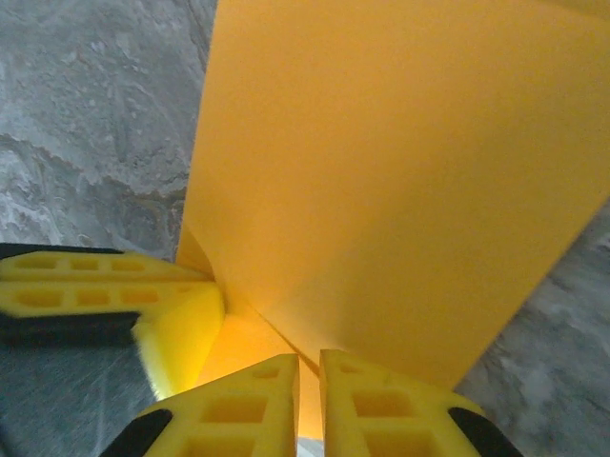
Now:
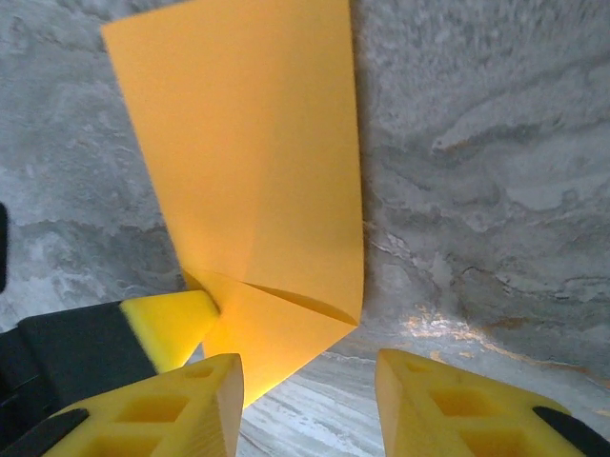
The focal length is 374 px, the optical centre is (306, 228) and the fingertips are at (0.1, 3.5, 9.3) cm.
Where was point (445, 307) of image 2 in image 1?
[524, 426]
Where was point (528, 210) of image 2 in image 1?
out of view
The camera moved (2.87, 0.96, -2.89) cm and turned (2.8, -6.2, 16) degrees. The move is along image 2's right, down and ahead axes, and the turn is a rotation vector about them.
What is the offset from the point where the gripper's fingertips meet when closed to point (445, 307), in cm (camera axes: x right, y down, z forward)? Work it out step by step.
Same point in image 1: (524, 426)
Lens distortion: small
Corrected for the turn = (524, 426) rotated by (-2.8, 6.2, -16) degrees = (644, 386)
Parallax in x = 644 - 445 = 199 px
Pixels from centre = 644 - 306 = 338 px
Depth = (focal length * move right - pixels from centre * move ahead) / parallax = (374 * 2.87 - 338 * (-2.89)) / 199 = (1073.38 - (-976.82)) / 199 = 2050.2 / 199 = 10.3 cm
Right of the camera = (x - centre x) * depth / focal length = (445 - 306) * 10.3 / 374 = 3.8 cm
Down from the camera = (y - centre y) * depth / focal length = (307 - 228) * 10.3 / 374 = 2.2 cm
Offset = (right, down, depth) - fingertips = (3.8, 2.2, 10.3) - (0.1, 3.5, 9.3) = (3.7, -1.3, 1.0) cm
Is that point where the fingertips would close? maybe
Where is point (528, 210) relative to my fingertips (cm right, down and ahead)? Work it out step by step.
Same point in image 1: out of view, so can't triangulate
Depth by eye ≈ 8.3 cm
Right of the camera = (x - centre x) * depth / focal length = (528 - 306) * 8.3 / 374 = 4.9 cm
Down from the camera = (y - centre y) * depth / focal length = (210 - 228) * 8.3 / 374 = -0.4 cm
Offset = (right, down, depth) - fingertips = (4.9, -0.4, 8.3) - (0.1, 3.5, 9.3) = (4.8, -3.9, -1.0) cm
Is that point where the fingertips would close? no
